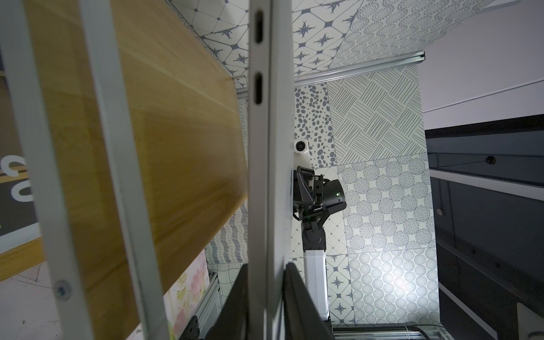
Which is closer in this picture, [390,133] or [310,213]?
[310,213]

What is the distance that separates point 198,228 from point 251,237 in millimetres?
110

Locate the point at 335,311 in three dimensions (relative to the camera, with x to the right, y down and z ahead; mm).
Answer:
(288, 592, 826)

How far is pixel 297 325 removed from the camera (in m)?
0.063

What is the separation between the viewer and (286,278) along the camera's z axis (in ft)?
0.275

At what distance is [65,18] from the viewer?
79 mm

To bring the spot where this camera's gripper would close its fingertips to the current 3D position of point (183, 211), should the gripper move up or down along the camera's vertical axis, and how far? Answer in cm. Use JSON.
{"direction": "up", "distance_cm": 1.9}

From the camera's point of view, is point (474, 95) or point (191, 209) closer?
point (191, 209)

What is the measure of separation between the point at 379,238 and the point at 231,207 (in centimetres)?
75.2

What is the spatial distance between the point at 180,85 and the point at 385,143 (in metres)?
0.782

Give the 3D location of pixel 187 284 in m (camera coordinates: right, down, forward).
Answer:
(-0.280, 0.384, 0.656)

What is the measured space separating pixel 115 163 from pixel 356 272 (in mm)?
936

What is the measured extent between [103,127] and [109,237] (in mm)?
50

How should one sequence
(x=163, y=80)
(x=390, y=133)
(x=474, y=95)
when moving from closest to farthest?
(x=163, y=80) → (x=390, y=133) → (x=474, y=95)

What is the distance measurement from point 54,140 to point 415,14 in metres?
0.637

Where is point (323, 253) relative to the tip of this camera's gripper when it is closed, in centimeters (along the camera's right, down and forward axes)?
(13.8, 15.5, 38.2)

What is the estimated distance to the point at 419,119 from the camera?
2.346 ft

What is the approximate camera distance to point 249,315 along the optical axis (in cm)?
6.8

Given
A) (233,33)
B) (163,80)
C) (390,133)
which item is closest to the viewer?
(163,80)

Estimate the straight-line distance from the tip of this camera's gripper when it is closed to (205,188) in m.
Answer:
0.107

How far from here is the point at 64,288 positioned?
73mm

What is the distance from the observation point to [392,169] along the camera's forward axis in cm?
73.7

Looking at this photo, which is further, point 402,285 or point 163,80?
point 402,285

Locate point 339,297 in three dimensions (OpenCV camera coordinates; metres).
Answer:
(0.305, 0.526, 0.816)

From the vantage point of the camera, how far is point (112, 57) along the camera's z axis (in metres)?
0.073

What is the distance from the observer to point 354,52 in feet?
1.950

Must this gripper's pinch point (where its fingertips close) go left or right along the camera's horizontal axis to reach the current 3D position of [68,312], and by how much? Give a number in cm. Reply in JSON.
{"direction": "left", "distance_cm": 7.7}
